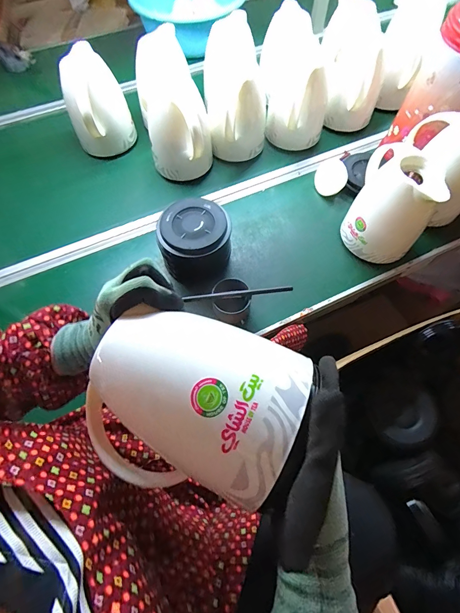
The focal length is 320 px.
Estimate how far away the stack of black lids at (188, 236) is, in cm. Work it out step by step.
Opposite edges: (192, 198), (192, 284)
True size ≈ 18.2 cm
Size in the image = 284 - 198 = 86 px
Distance = focal length · true size / size in the image = 320 · 18.2 / 86 = 67.7 cm
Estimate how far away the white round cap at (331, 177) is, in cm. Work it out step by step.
Opposite edges: (331, 158), (331, 196)
True size ≈ 9.5 cm
Size in the image = 196 - 158 = 38 px
Distance = focal length · true size / size in the image = 320 · 9.5 / 38 = 80.0 cm
